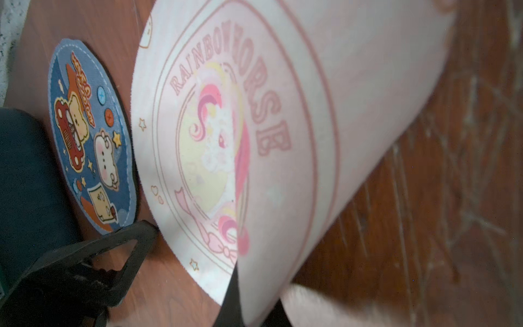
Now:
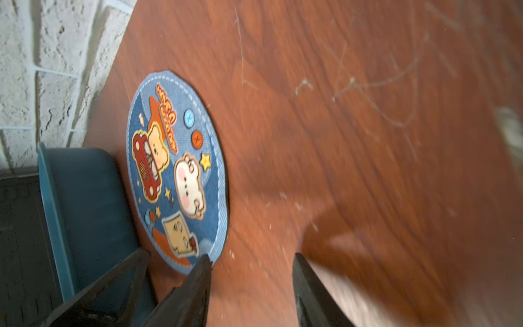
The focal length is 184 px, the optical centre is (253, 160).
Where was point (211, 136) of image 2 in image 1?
[120, 117]
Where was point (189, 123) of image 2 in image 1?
[102, 100]
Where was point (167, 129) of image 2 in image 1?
[84, 102]
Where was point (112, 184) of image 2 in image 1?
[37, 149]
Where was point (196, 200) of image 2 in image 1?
[112, 174]
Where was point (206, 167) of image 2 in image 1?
[117, 144]
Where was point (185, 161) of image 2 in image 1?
[102, 136]
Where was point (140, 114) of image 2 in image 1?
[59, 81]
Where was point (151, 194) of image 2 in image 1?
[76, 164]
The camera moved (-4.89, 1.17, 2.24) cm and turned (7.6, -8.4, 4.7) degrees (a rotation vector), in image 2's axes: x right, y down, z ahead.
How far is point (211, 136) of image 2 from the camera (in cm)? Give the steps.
In image 1: (120, 117)
Lens distortion: small
Without the rotation = (120, 117) rotated by (-7.6, 8.4, -4.7) degrees = (157, 153)
Shift in x = 157 - 211 = -54 px
Pixels from centre = 157 - 253 = -96 px
Depth = (focal length * move right - pixels from centre * move ahead) / shift = (184 * (-4.89) - (-96) * 2.24) / (-54) = (-899.76 - (-215.04)) / (-54) = -684.72 / (-54) = 12.7 cm
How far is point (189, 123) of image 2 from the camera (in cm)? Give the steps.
In image 1: (102, 100)
Lens distortion: small
Without the rotation = (102, 100) rotated by (-7.6, 8.4, -4.7) degrees = (143, 140)
Shift in x = 143 - 189 = -46 px
Pixels from centre = 143 - 253 = -110 px
Depth = (focal length * move right - pixels from centre * move ahead) / shift = (184 * (-4.89) - (-110) * 2.24) / (-46) = (-899.76 - (-246.4)) / (-46) = -653.36 / (-46) = 14.2 cm
